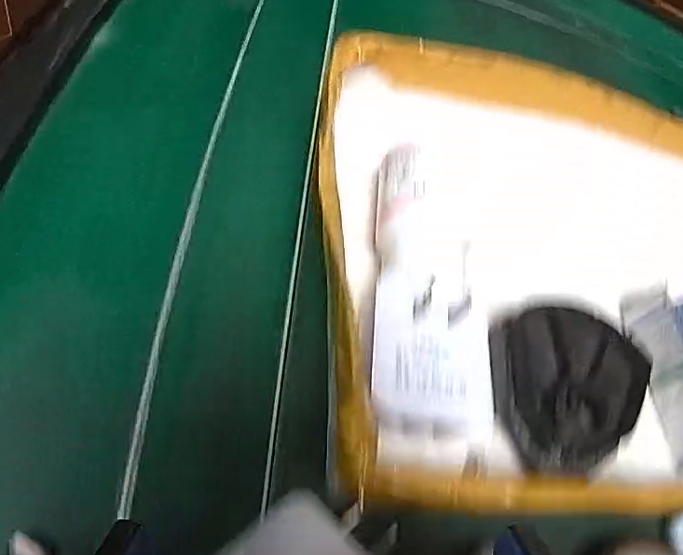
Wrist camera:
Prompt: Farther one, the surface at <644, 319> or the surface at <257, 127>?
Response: Of the surface at <644, 319> and the surface at <257, 127>, the camera is farther from the surface at <257, 127>.

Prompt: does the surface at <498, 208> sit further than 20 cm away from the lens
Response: yes

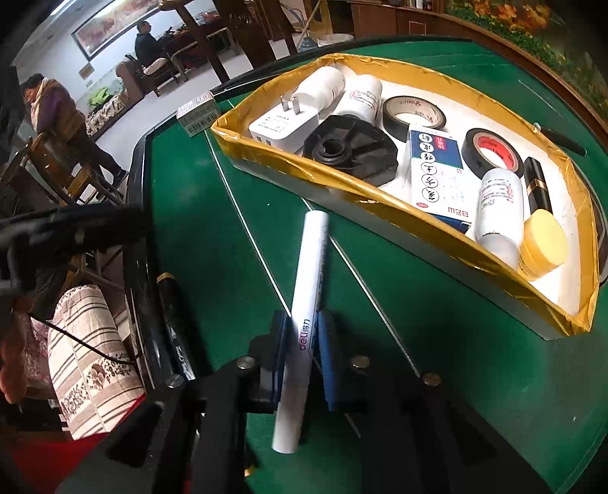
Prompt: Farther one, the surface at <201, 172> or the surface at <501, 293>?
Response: Of the surface at <201, 172> and the surface at <501, 293>, the camera is farther from the surface at <201, 172>.

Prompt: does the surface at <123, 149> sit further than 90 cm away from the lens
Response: yes

